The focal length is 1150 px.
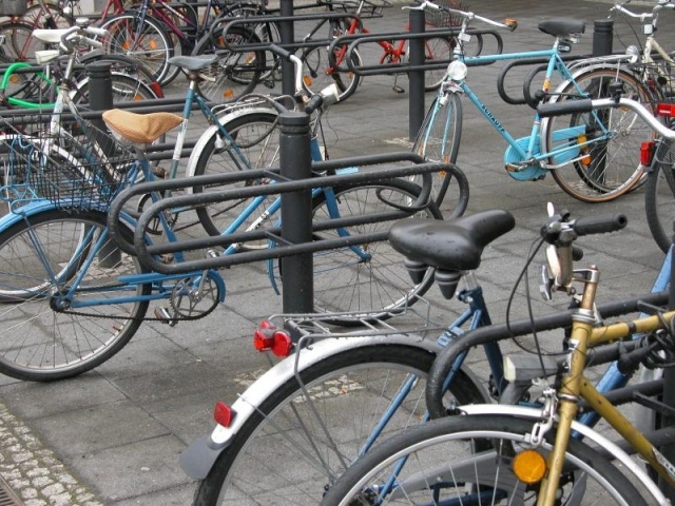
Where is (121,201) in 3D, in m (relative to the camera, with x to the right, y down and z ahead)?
(-0.72, -0.17, 3.85)

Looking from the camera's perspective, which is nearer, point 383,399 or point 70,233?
point 383,399

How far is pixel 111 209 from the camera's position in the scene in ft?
12.8

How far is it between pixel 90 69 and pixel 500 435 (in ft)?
13.7

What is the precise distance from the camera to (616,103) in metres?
3.29

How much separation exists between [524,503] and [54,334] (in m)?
2.97

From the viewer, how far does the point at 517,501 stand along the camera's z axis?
104 inches

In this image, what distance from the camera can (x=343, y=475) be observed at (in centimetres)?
248

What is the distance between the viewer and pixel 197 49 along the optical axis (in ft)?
30.3

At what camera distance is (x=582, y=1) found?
17.2 meters

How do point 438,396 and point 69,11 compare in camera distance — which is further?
point 69,11

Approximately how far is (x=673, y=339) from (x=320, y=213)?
9.54 ft

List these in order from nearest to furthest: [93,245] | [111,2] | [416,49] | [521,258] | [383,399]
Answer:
[383,399] → [93,245] → [521,258] → [416,49] → [111,2]

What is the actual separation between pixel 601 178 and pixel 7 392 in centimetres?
413

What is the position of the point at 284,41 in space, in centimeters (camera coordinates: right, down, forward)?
(-44, -173, 942)

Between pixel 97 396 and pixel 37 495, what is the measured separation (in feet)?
2.83

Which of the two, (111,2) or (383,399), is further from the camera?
(111,2)

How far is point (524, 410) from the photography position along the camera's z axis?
243 centimetres

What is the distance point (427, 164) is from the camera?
4043 millimetres

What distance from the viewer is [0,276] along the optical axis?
17.7ft

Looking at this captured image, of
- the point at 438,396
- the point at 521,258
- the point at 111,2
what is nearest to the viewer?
the point at 438,396

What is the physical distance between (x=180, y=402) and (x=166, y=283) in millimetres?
528

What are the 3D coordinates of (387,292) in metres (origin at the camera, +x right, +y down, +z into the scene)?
(0.24, 0.19, 5.46)
